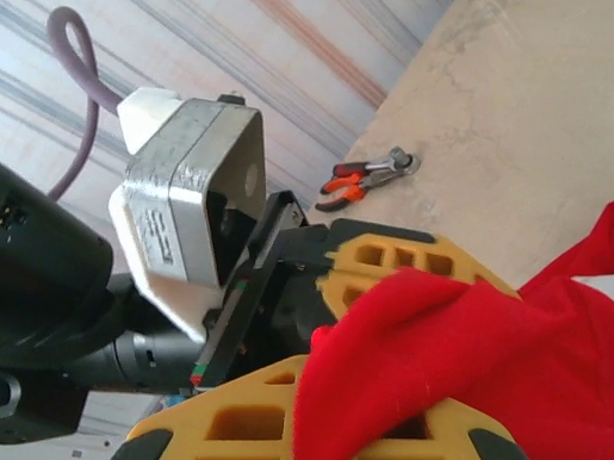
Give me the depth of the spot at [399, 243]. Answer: 16.7 cm
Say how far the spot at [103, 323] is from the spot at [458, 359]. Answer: 15.4 cm
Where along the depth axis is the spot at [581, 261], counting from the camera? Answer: 35.6 cm
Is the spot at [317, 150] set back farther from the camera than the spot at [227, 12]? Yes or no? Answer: yes
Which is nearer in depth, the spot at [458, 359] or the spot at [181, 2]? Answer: the spot at [458, 359]
